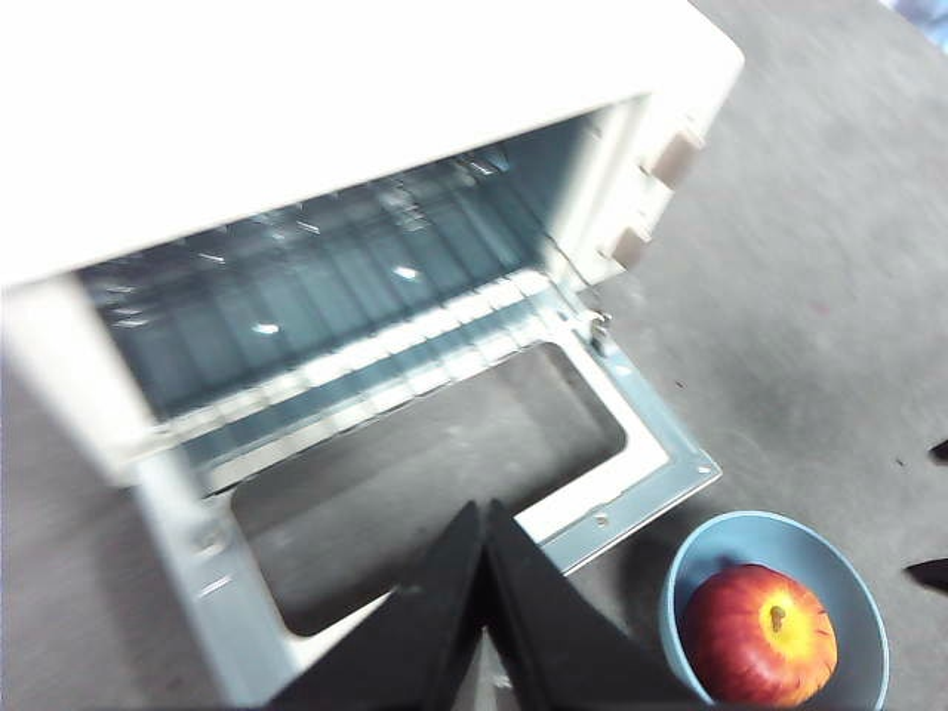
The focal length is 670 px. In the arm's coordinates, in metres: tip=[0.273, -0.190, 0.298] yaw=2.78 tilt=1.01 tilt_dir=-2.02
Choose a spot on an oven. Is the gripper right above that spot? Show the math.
Oven: at (296, 134)
Where the gripper would land: below the image
Gap right in the image: about -0.067 m
Gap up in the image: about 0.177 m
Image right, in the arm's axes = (cos(yaw), sin(yaw)) = (cos(2.78), sin(2.78)) = (-0.935, 0.354)
Image up, in the arm's axes = (-sin(yaw), cos(yaw)) = (-0.354, -0.935)
Move = gap right * image right + gap up * image up = -0.067 * (-0.935, 0.354) + 0.177 * (-0.354, -0.935) = (0.000, -0.189) m
Target = tip + move = (0.273, -0.190) + (0.000, -0.189) = (0.273, -0.379) m
Length of the move = sqrt(0.000^2 + (-0.189)^2) = 0.189 m
Lined up (within 0.02 m)? 0.189 >= 0.02, so no
